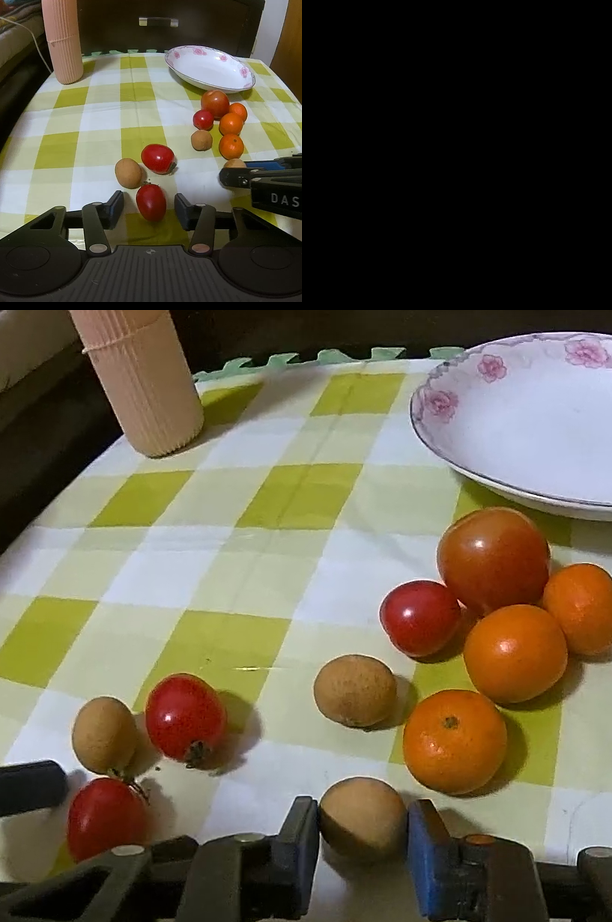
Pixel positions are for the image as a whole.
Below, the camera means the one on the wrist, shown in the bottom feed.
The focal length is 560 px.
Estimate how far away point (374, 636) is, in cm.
22.2
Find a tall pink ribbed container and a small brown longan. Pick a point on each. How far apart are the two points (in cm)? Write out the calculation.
Tall pink ribbed container: at (123, 324), depth ≈ 26.3 cm
Small brown longan: at (360, 819), depth ≈ 13.8 cm
Difference across the image ≈ 28.8 cm
Depth difference = 26.3 - 13.8 = 12.5 cm
Straight-line distance = √(difference across the image² + depth difference²) = √(28.8² + 12.5²) = 31.4 cm
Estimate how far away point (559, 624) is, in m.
0.18
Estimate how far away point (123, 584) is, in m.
0.27
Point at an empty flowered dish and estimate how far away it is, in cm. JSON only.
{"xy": [587, 425], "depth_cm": 26.6}
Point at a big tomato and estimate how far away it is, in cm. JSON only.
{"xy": [494, 560], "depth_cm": 18.6}
